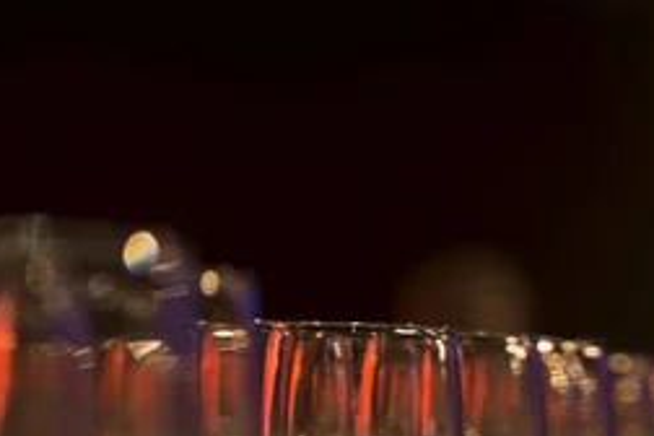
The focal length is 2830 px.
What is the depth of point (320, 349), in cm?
67.6
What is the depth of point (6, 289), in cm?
70.4
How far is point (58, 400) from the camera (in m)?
0.682
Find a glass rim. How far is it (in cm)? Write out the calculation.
Location: (356, 328)
Edges: (253, 325), (455, 333)
Apparent span = sqrt((455 - 253)^2 + (333 - 325)^2) = 202 px
Physical span ≈ 4.8 cm
Distance = focal length * physical span / apparent span = 2830 * 4.8 / 202 = 67.2 cm
